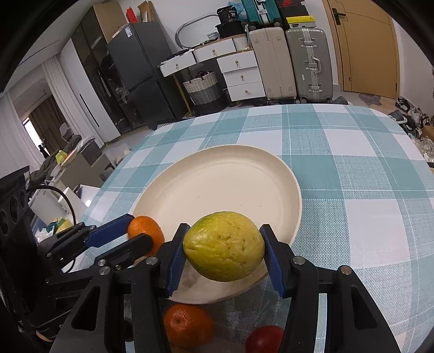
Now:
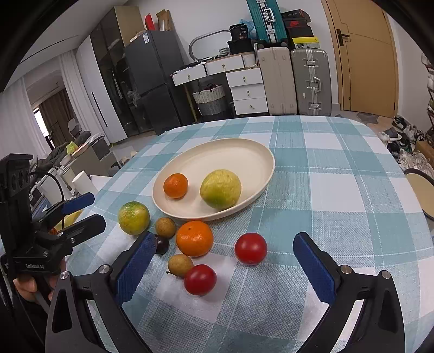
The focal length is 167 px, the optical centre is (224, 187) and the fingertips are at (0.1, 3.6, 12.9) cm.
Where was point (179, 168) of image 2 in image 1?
[163, 191]
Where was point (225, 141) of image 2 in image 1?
[220, 150]
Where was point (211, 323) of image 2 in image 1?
out of view
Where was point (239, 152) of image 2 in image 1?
[241, 165]
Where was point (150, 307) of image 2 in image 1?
out of view
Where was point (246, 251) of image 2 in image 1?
out of view
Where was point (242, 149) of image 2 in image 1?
[245, 161]
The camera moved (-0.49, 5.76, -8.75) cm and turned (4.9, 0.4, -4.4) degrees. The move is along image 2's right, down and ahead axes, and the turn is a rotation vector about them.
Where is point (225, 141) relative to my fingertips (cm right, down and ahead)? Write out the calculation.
Same point in image 1: (220, 150)
Lens distortion: small
Corrected for the turn = (220, 150) rotated by (-4.9, -0.4, 4.4) degrees = (221, 164)
Disparity in y = 164 - 141 = 23 px
Pixels from centre = 164 - 187 = -23 px
Depth = (focal length · move down - pixels from centre · move ahead) / disparity = (167 · 5.76 - (-23) · (-8.75)) / 23 = (961.92 - 201.25) / 23 = 760.67 / 23 = 33.1 cm
Right of the camera ≈ 0.1 cm
Down from the camera ≈ -9.4 cm
From the fingertips = (right, down, depth) - fingertips = (0.1, -9.4, 33.1) - (0.1, 3.6, 12.9) = (0.0, -13.0, 20.2) cm
Between the fingers? no
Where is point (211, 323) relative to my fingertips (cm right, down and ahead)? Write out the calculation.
Same point in image 1: out of view, so can't triangulate
Estimated depth ≈ 11.3 cm
Right of the camera ≈ -1.2 cm
Down from the camera ≈ 12.3 cm
From the fingertips = (right, down, depth) - fingertips = (-1.2, 12.3, 11.3) - (0.1, 3.6, 12.9) = (-1.3, 8.7, -1.6) cm
Between the fingers? no
